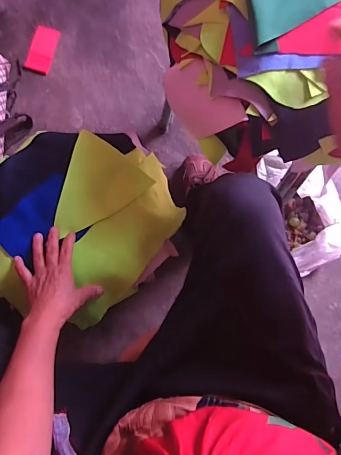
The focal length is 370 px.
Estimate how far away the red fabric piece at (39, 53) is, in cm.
89.2
